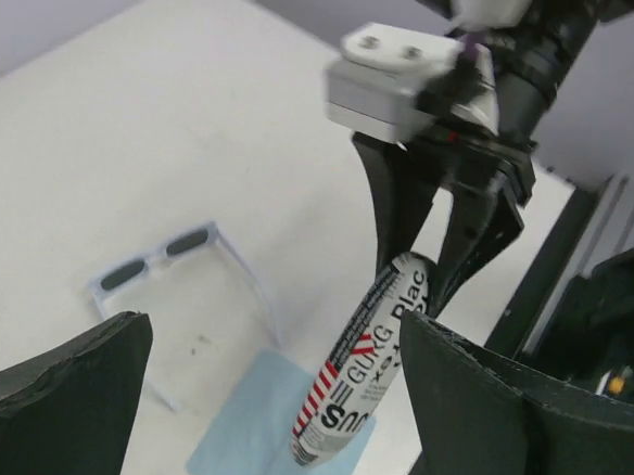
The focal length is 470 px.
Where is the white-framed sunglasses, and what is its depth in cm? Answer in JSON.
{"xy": [163, 258], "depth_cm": 51.0}
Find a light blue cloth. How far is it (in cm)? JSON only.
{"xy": [250, 456], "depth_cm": 42.8}
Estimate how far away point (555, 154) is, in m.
0.638
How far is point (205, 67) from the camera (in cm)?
65.3
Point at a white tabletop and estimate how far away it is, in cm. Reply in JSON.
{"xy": [27, 163], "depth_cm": 54.9}
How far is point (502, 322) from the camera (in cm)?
51.7
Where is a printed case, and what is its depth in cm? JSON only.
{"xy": [354, 369], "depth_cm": 28.5}
